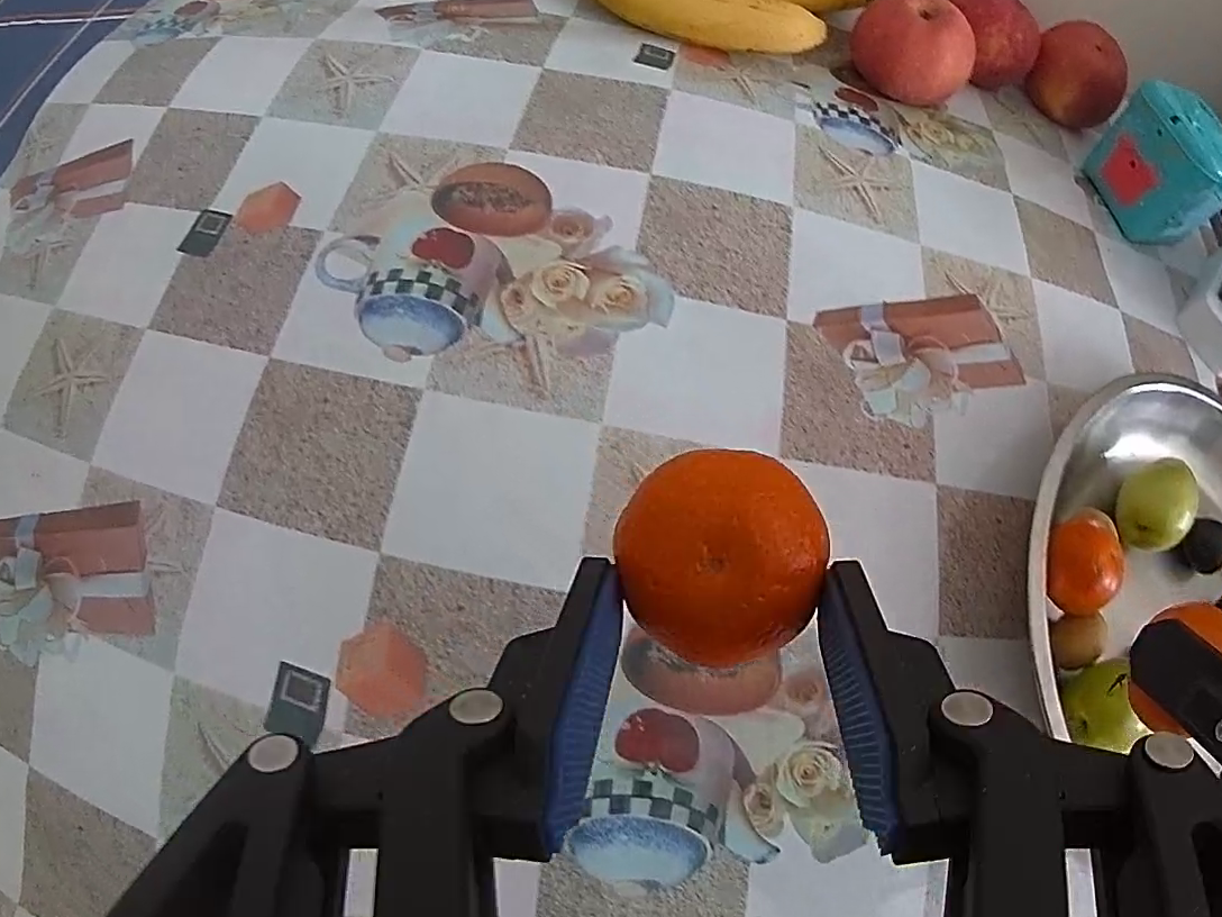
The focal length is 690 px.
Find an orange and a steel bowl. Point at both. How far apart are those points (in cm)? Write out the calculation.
Orange: pixel (721, 544), depth: about 10.8 cm
Steel bowl: pixel (1139, 421), depth: about 28.3 cm
Offset in the image plane: about 20.2 cm
Depth offset = 28.3 - 10.8 = 17.5 cm
Total distance = sqrt(offset in the image plane^2 + depth offset^2) = sqrt(20.2^2 + 17.5^2) = 26.7 cm
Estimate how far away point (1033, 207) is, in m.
0.35
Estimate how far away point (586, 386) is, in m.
0.24
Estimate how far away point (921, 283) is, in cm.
30.4
